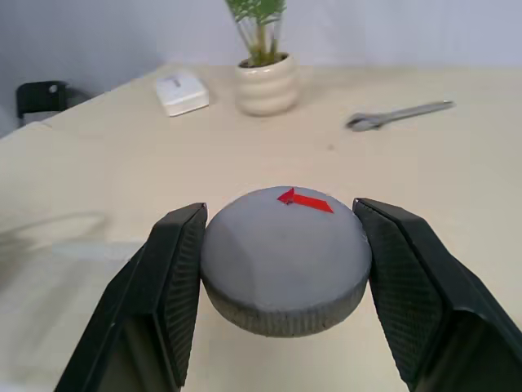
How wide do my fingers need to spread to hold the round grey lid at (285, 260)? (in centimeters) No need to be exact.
About 4 cm.
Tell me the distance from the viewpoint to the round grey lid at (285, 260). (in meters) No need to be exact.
About 0.08 m.
